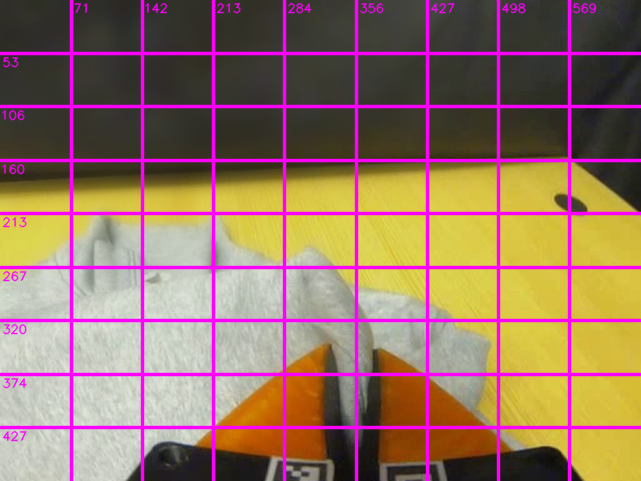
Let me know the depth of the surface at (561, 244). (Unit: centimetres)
39.2
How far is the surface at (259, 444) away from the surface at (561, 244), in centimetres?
42.0
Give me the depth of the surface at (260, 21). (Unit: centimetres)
32.5
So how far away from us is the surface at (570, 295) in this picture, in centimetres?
33.3
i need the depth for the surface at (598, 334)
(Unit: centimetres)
29.7
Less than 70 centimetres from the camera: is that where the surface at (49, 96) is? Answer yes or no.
yes
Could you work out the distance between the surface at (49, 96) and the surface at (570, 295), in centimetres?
57.9
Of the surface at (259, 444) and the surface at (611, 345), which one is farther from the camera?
surface at (611, 345)
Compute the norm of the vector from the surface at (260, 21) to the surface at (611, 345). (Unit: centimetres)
48.5
